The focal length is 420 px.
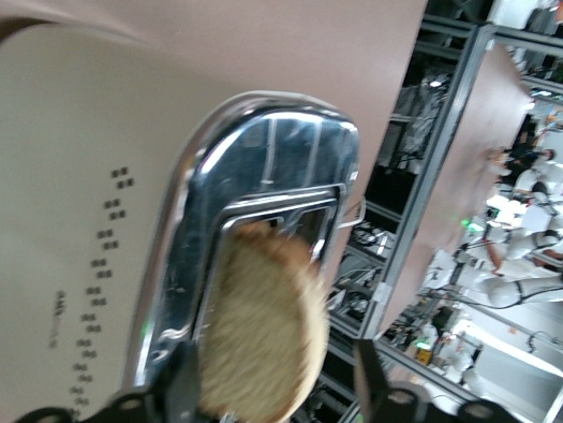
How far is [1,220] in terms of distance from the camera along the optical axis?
22.1 centimetres

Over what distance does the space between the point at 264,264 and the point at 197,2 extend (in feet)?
0.826

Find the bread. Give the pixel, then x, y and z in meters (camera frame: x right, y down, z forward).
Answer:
[266, 317], at (-0.007, 0.047, 0.187)

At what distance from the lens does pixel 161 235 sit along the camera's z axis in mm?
156

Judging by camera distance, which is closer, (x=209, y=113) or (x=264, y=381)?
(x=209, y=113)

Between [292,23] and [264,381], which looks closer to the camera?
[264,381]

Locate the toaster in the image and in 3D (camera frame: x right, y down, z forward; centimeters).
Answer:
(57, 193), at (-10.0, -0.8, 19.0)

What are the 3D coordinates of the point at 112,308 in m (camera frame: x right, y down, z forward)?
(-0.069, 0.040, 0.174)

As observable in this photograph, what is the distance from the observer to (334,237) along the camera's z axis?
0.274 metres

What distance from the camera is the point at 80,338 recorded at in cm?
18.9

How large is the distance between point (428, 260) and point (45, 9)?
1.868m

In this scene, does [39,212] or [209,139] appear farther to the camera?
[39,212]

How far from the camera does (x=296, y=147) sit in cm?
18.8

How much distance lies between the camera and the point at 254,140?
6.42 inches

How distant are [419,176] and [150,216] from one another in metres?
1.332

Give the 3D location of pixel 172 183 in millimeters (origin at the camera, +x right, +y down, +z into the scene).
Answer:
(-39, -10, 151)

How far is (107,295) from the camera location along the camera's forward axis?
6.89 inches

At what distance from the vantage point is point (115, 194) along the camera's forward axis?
0.167m

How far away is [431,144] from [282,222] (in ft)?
4.160
